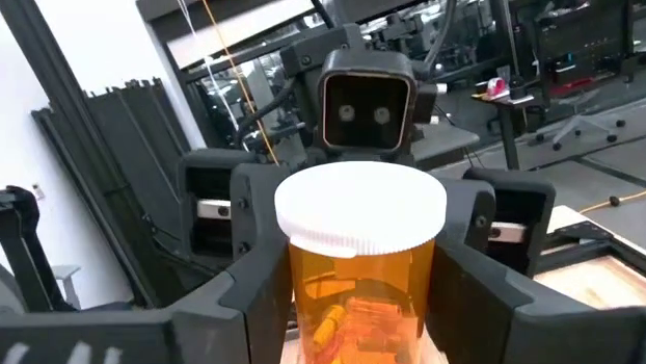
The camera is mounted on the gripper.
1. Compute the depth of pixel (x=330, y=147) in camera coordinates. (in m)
0.170m
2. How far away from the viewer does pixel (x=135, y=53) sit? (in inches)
123.6in
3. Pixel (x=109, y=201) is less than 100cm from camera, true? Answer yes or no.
yes
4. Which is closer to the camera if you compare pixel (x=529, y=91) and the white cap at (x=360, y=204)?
the white cap at (x=360, y=204)
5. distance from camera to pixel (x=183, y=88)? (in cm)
352.4cm
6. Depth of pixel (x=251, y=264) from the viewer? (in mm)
78mm
